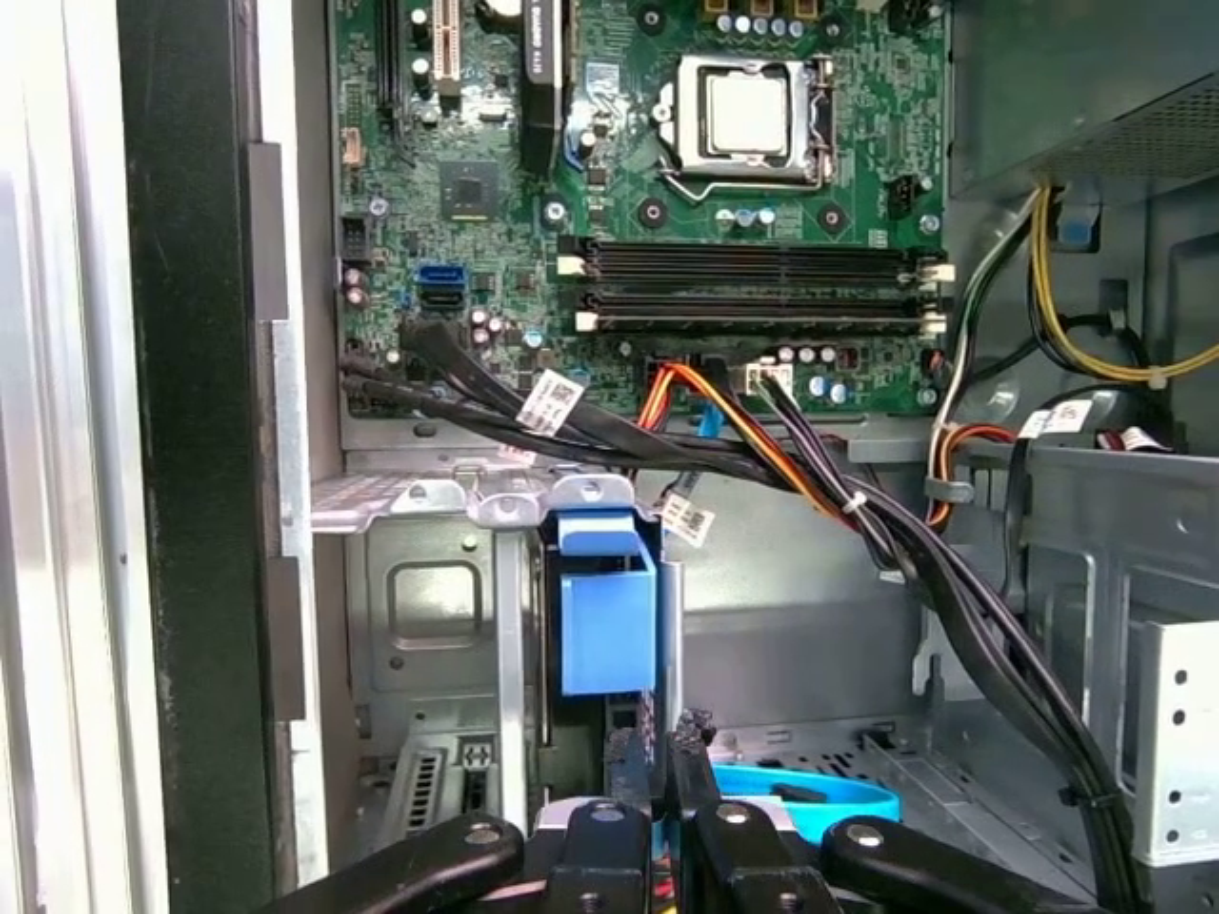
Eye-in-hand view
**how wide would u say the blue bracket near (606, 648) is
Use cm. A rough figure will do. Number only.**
2

